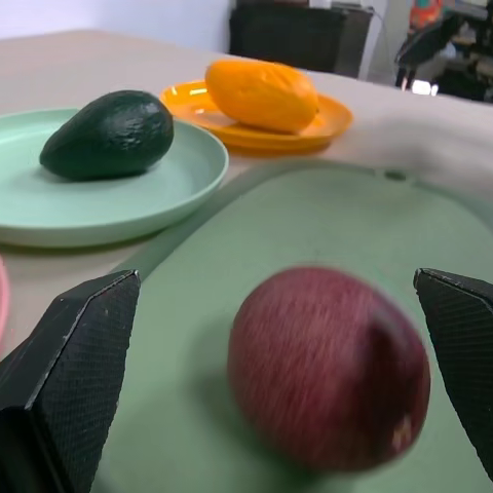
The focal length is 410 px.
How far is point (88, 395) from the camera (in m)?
0.070
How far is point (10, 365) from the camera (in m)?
0.061
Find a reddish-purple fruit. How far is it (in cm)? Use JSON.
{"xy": [329, 374], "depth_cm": 9.7}
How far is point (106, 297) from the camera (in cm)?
8.1
